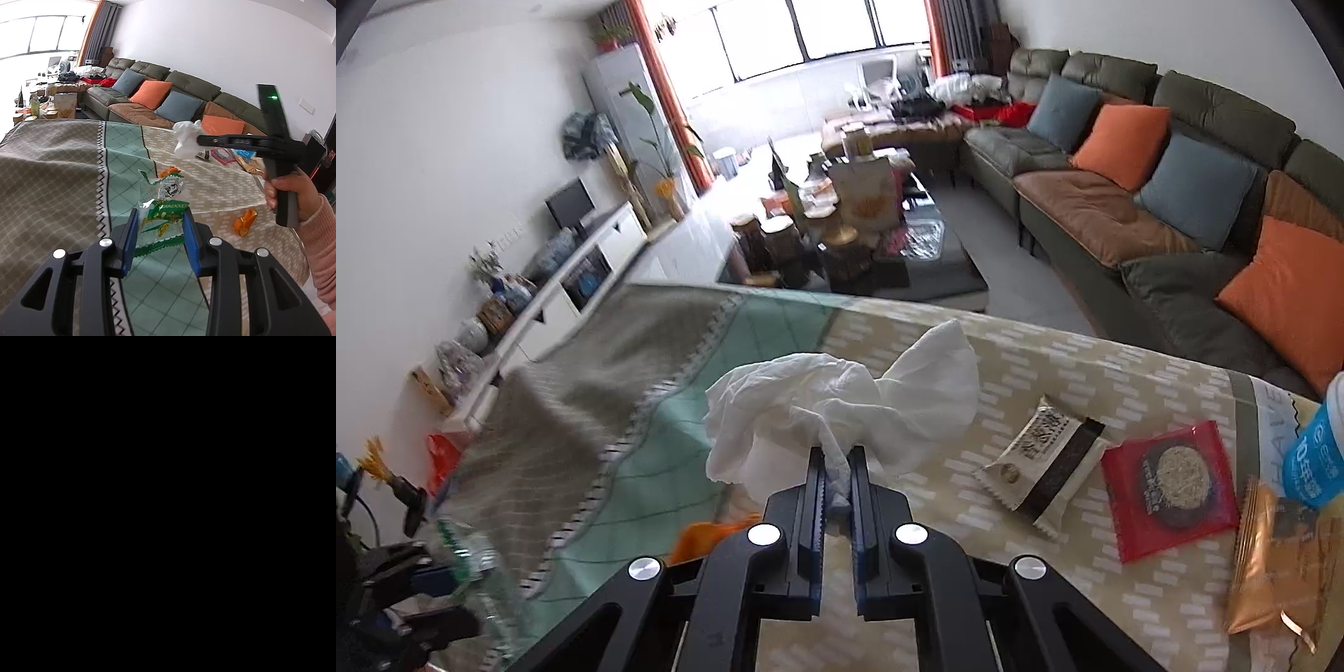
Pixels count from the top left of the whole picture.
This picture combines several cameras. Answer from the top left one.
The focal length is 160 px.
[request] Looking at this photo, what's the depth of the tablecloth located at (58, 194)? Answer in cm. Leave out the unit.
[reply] 16
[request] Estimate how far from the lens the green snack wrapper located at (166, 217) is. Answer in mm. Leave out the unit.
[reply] 111
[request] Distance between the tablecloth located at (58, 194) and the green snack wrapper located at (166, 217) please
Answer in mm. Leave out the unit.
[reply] 141
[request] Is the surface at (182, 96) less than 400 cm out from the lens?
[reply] yes
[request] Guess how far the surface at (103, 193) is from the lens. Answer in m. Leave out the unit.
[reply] 0.19
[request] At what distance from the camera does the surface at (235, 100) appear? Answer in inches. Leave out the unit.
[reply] 58
